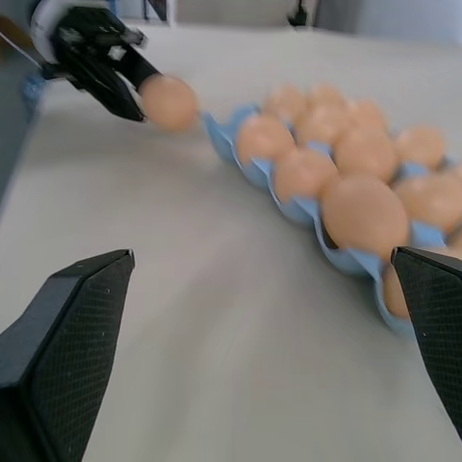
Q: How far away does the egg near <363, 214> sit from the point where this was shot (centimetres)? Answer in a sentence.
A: Looking through the camera, the egg near <363, 214> is about 20.1 cm away.
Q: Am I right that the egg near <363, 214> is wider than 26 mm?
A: yes
